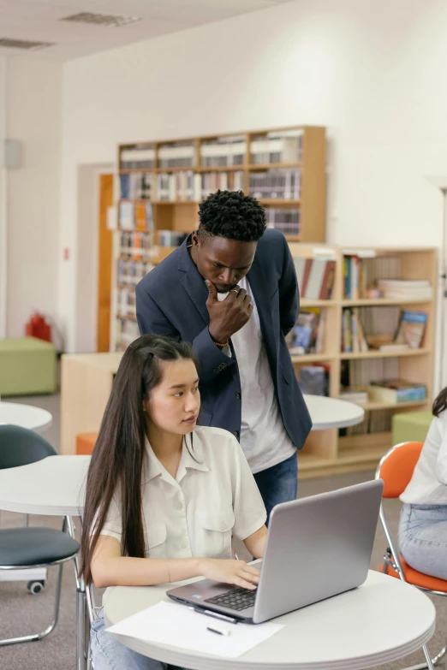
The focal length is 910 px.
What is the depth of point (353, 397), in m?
5.977
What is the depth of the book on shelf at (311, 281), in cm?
584.8
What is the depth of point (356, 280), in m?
5.879
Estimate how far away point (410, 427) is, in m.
5.695
